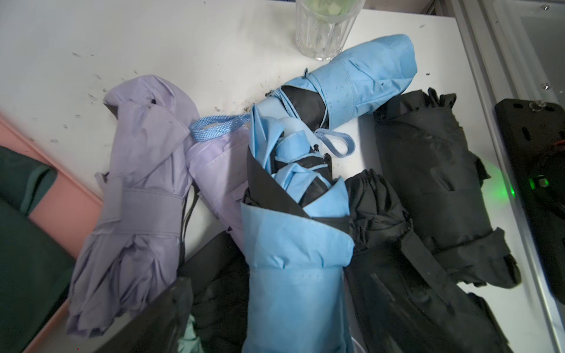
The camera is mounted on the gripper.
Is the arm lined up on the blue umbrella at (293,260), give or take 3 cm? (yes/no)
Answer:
Yes.
